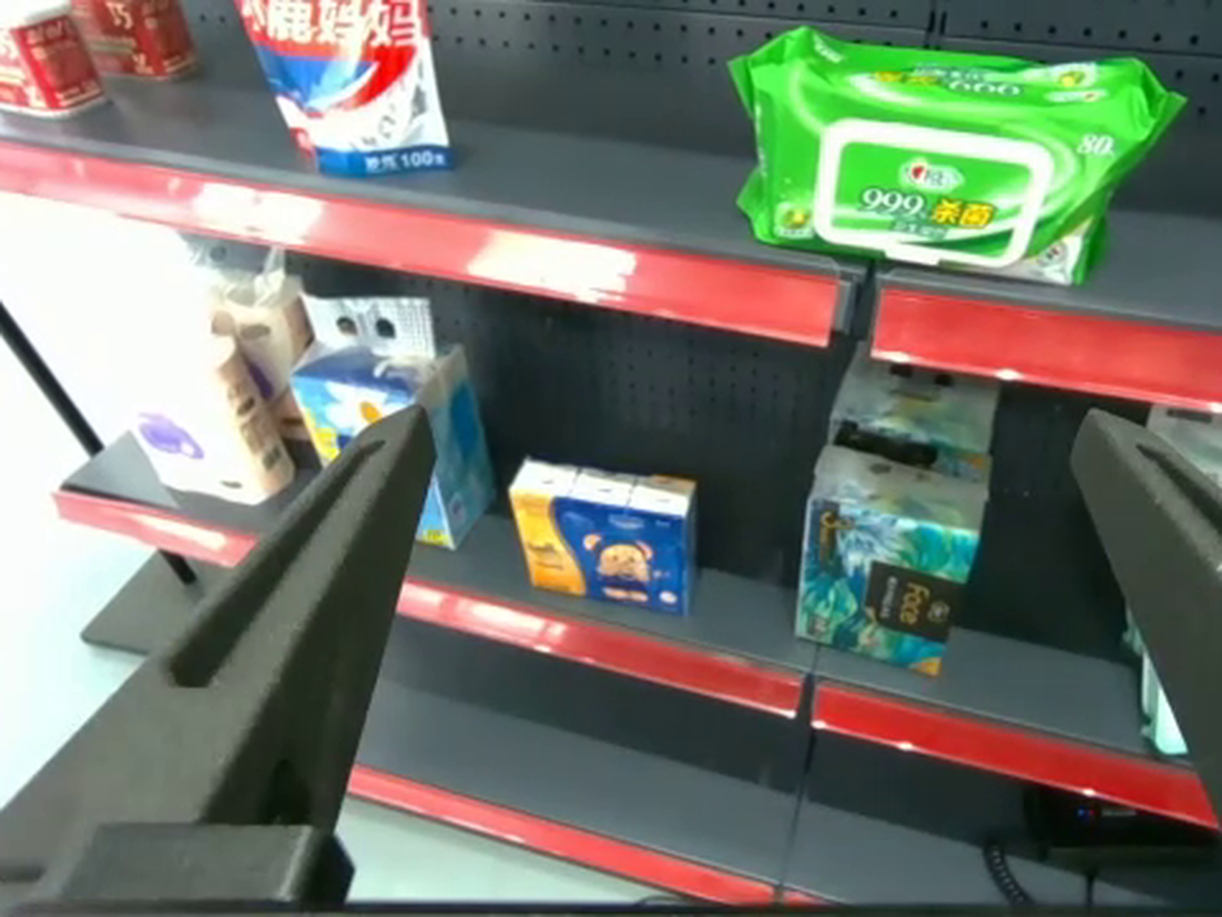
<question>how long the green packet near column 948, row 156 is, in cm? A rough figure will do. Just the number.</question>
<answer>19</answer>
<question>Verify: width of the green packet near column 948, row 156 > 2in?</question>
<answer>Yes</answer>
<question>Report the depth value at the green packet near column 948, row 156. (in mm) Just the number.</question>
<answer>421</answer>
